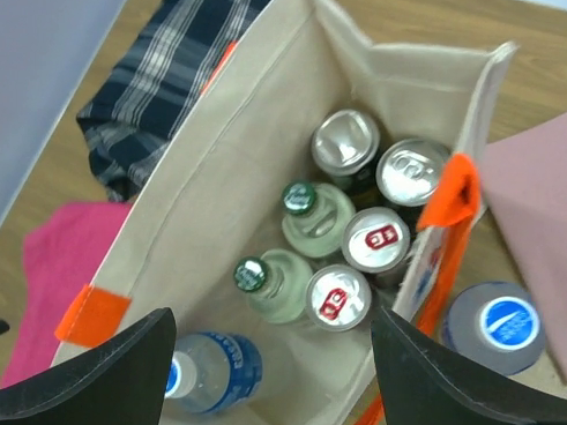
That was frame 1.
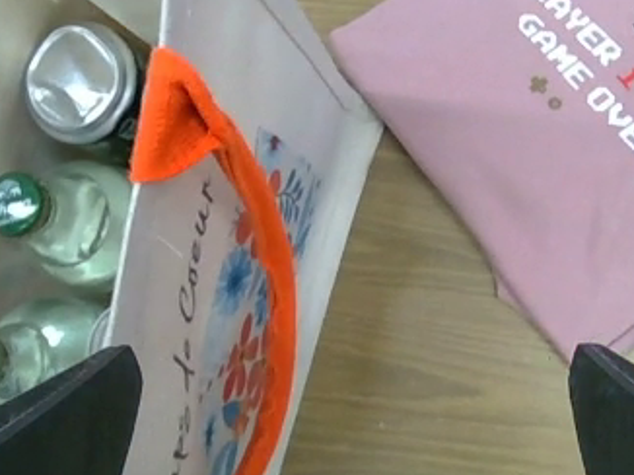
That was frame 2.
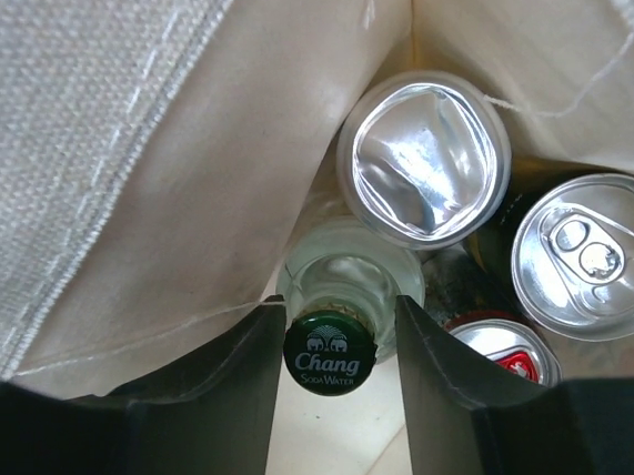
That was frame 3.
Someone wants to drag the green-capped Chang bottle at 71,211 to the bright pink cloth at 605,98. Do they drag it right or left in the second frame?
right
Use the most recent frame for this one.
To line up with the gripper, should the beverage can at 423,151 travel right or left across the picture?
left
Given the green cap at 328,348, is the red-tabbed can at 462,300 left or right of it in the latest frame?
right
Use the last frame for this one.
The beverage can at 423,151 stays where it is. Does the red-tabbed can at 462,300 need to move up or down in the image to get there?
up
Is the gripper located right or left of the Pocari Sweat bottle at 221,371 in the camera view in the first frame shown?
right
